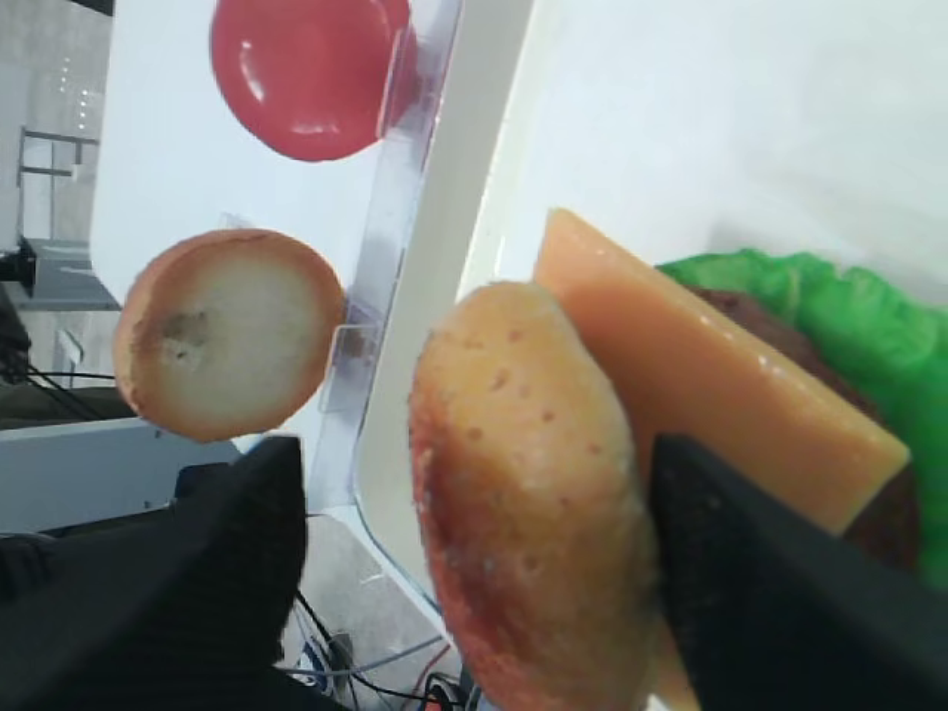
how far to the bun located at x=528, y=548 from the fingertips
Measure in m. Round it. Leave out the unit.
0.02

